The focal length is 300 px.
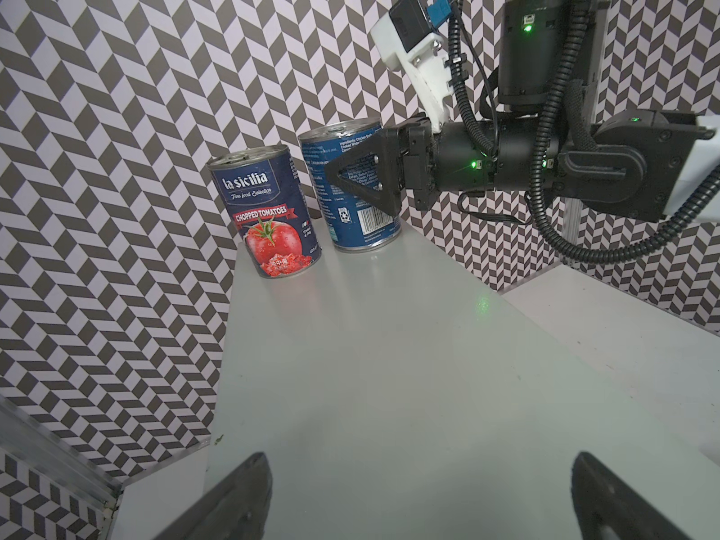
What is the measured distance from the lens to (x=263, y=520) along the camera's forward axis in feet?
0.294

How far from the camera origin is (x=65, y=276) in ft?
1.689

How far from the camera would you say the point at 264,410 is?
193 millimetres

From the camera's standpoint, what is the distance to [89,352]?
0.557 m

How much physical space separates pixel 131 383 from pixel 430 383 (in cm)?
61.5

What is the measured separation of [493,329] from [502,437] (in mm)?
75

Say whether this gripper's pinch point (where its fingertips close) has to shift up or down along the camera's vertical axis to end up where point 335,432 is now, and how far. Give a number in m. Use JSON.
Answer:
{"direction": "down", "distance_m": 0.026}

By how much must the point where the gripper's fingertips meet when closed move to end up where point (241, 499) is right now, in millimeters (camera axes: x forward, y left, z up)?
(-8, 47, 3)

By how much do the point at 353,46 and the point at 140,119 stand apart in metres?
0.314

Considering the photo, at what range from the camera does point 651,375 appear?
1.512ft

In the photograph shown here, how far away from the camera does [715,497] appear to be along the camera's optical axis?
0.284ft

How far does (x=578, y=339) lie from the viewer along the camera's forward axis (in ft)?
1.894

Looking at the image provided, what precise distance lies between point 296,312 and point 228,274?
34.6 centimetres

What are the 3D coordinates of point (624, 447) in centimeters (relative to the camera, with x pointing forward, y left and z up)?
(11.2, -12.0, -7.5)

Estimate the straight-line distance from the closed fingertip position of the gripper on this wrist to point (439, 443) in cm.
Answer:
6.2

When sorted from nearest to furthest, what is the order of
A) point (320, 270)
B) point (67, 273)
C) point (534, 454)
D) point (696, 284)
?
1. point (534, 454)
2. point (320, 270)
3. point (67, 273)
4. point (696, 284)

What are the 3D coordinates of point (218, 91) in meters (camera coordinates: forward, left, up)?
(0.485, 0.188, 0.229)

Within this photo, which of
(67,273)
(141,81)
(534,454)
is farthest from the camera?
(67,273)

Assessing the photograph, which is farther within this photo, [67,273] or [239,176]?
[67,273]

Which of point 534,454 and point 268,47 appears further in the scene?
point 268,47

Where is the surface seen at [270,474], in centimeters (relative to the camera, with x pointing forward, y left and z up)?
(9.6, 2.7, -6.0)

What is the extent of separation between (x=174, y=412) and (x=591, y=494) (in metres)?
0.734

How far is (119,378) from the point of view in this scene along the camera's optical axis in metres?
0.584

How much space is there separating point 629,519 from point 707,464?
0.104 m

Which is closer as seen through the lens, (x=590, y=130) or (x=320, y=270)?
(x=590, y=130)

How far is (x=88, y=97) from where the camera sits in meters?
0.457

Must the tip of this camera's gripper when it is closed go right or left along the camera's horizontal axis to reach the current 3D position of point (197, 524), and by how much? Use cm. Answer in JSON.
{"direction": "left", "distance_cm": 5.1}
